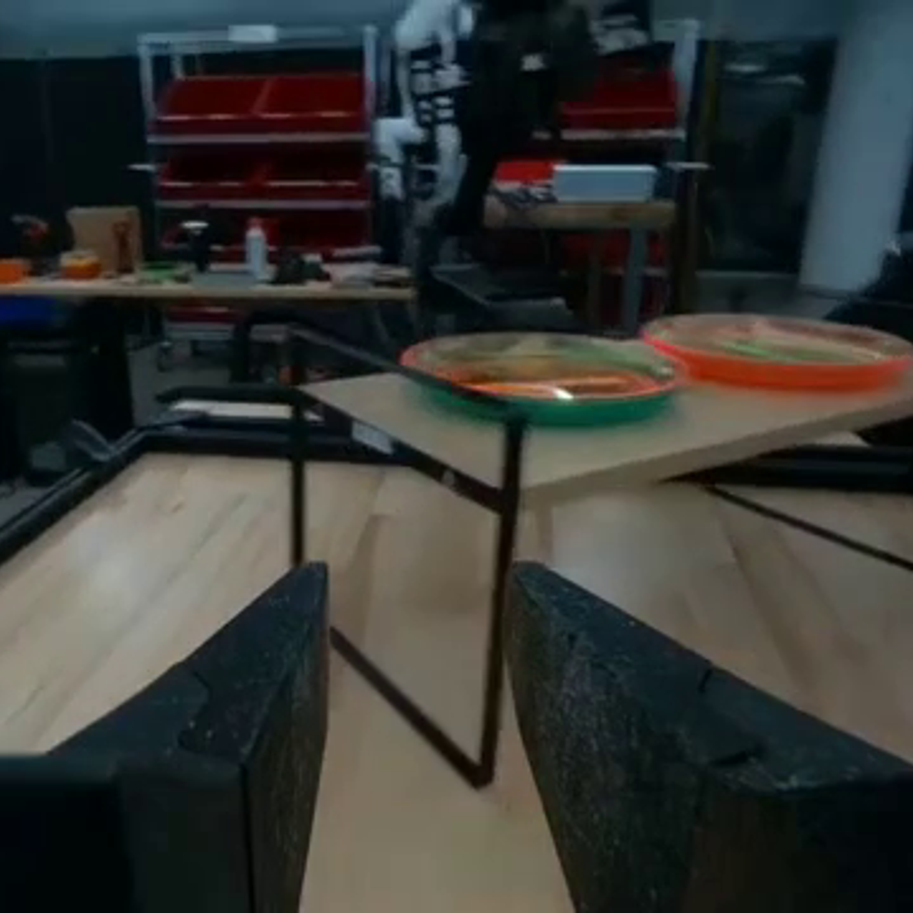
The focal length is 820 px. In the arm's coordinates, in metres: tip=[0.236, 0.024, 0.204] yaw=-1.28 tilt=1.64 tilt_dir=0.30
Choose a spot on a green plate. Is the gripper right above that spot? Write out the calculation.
Green plate: at (538, 376)
Where the gripper would land: below the image
Gap right in the image: about 0.095 m
Gap up in the image: about 0.380 m
Image right, in the arm's axes = (cos(yaw), sin(yaw)) = (cos(-1.28), sin(-1.28)) = (0.287, -0.958)
Image up, in the arm's axes = (-sin(yaw), cos(yaw)) = (0.958, 0.287)
Move = gap right * image right + gap up * image up = 0.095 * (0.287, -0.958) + 0.380 * (0.958, 0.287) = (0.391, 0.018) m
New position = tip + move = (0.236, 0.024) + (0.391, 0.018) = (0.627, 0.042) m
Distance to move = sqrt(0.391^2 + 0.018^2) = 0.391 m
Lined up (within 0.02 m)? 0.391 >= 0.02, so no
